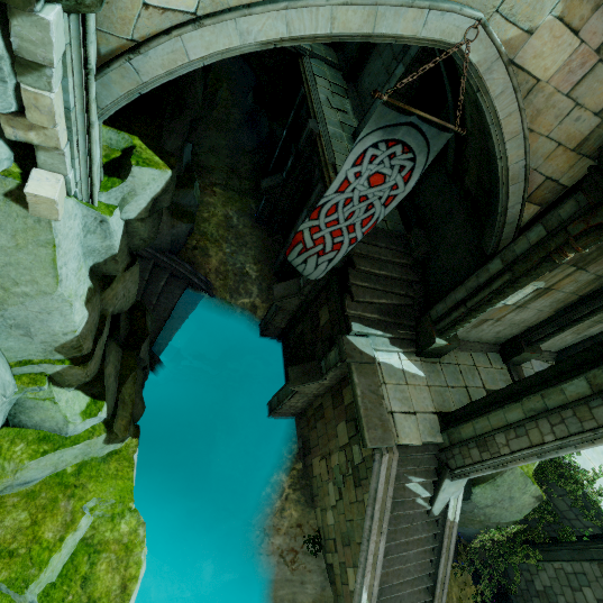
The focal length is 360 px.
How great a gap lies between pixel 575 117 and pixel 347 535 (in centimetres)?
1088

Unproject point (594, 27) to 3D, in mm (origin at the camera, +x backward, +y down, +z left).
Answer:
(-5190, -4067, -4374)

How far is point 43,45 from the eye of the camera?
155 inches

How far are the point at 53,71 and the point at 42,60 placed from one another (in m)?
0.21

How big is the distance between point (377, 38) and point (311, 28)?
959 millimetres

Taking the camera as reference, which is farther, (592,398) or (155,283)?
(155,283)

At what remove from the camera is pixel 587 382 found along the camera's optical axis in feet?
21.4

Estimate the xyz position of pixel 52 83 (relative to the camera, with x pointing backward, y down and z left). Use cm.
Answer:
(-434, -245, 279)

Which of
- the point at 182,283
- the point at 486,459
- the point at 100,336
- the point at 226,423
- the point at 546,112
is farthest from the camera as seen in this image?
the point at 182,283

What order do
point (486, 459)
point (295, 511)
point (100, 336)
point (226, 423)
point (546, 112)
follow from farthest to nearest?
point (226, 423), point (295, 511), point (486, 459), point (100, 336), point (546, 112)

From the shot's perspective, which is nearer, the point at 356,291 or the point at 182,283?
the point at 356,291

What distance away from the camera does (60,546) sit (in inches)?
286

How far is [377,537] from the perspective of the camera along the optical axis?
8834 millimetres

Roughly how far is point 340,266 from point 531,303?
586 cm

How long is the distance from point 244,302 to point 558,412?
38.6ft

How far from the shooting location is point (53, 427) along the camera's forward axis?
7.56 metres

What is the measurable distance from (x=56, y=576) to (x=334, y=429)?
7.04m

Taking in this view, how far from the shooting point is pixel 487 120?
6.30m

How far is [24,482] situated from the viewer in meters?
7.50

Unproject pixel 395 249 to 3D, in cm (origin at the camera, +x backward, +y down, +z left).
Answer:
(-1162, -167, -313)

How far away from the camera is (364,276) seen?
1087cm

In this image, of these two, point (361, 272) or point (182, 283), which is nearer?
point (361, 272)

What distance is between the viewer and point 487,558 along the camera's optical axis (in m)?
11.5
